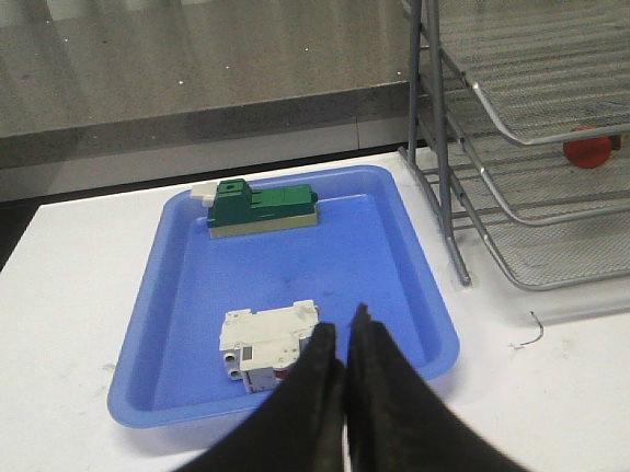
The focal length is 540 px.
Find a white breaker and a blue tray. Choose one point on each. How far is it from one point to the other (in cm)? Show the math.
White breaker: pixel (261, 344), depth ~ 40.6 cm
Blue tray: pixel (362, 254), depth ~ 54.1 cm
Gap in the image plane ~ 10.1 cm
Depth gap = 54.1 - 40.6 = 13.5 cm
Straight-line distance = sqrt(gap in the image plane**2 + depth gap**2) = sqrt(10.1**2 + 13.5**2) = 16.9 cm
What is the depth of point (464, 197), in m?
0.484
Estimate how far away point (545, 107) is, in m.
0.424
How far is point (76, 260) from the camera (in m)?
0.586
